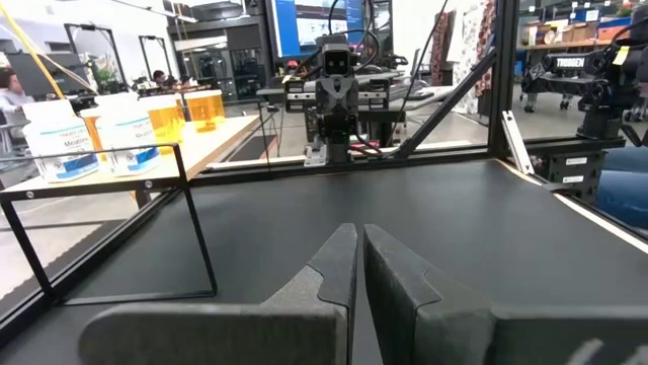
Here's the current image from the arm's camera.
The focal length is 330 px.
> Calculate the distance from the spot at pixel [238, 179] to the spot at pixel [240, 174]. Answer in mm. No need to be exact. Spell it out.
Thirteen millimetres
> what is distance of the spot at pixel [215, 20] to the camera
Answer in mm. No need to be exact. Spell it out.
Four thousand sixty-two millimetres
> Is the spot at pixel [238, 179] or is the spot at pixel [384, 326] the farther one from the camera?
The spot at pixel [238, 179]
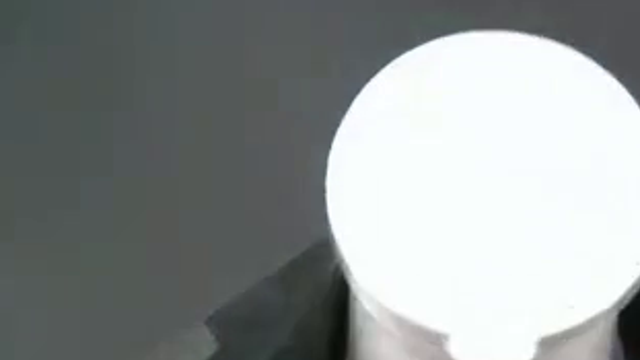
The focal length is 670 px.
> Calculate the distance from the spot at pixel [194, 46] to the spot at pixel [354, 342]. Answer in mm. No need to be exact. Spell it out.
One hundred twenty-three millimetres
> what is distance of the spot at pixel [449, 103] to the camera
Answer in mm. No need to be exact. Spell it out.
Eighty millimetres
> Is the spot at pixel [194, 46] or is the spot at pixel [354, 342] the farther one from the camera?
The spot at pixel [194, 46]
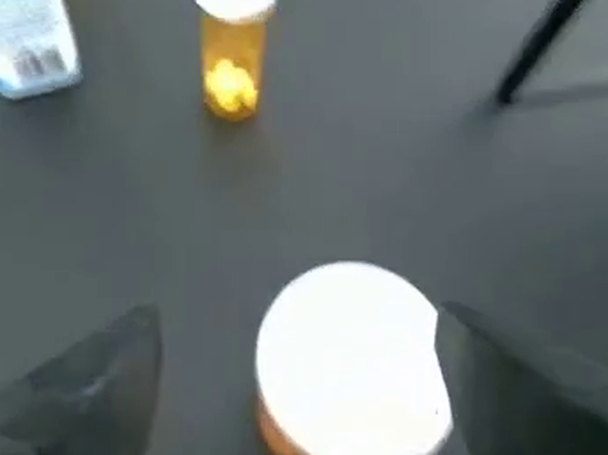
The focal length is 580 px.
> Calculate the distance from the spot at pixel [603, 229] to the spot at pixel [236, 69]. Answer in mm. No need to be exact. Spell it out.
One hundred fifty-six millimetres
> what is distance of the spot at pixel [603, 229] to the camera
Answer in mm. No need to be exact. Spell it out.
Two hundred thirty-seven millimetres
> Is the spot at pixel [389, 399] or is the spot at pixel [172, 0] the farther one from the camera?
The spot at pixel [172, 0]
